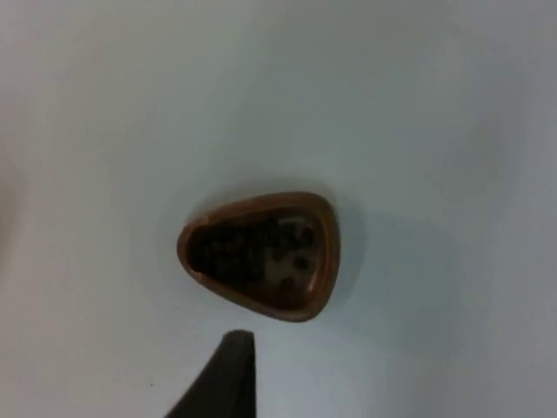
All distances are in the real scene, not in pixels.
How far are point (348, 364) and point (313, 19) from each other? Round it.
21 centimetres

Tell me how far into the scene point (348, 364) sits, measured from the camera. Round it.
32 centimetres

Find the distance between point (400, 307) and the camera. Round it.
32 centimetres

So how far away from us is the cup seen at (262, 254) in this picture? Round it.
32 centimetres

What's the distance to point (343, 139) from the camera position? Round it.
32 centimetres

